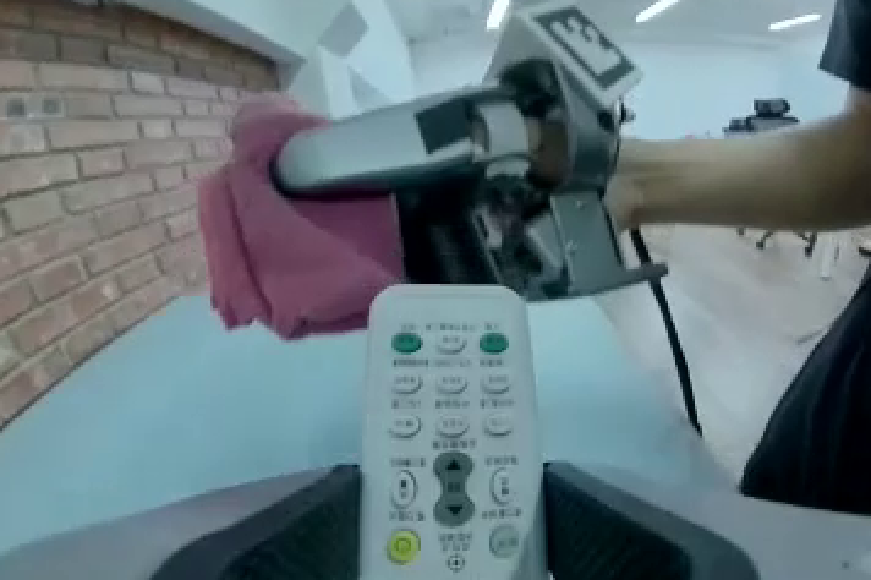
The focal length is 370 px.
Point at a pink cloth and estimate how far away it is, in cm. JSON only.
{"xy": [302, 267], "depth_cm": 11.4}
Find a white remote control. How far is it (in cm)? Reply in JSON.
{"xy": [453, 571], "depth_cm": 7.5}
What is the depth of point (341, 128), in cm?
12.7
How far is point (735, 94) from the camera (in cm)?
357.2
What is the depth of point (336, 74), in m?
1.478
